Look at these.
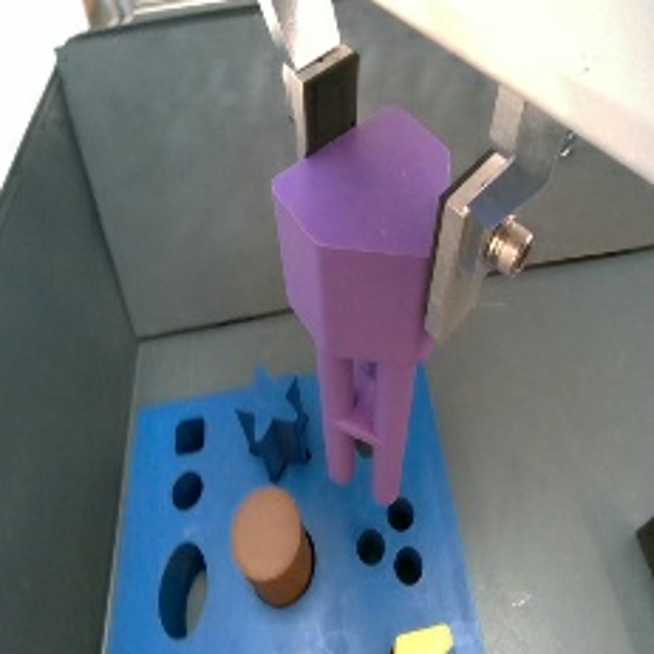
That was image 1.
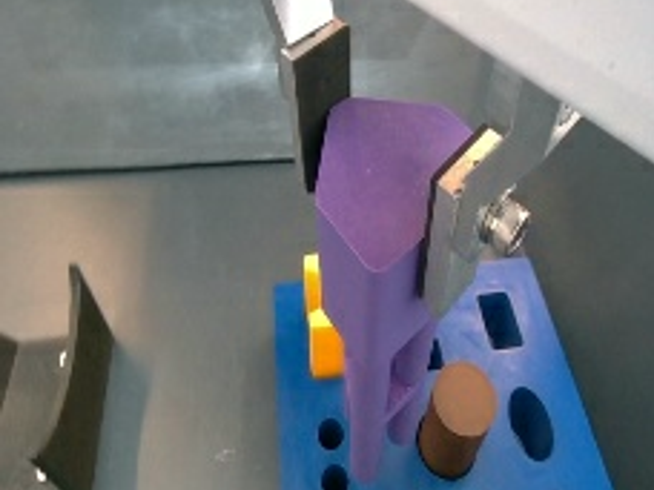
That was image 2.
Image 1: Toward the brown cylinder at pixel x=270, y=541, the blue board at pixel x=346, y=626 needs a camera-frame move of 0.043 meters to the left, 0.049 meters up and 0.024 meters back.
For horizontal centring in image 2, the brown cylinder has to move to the left.
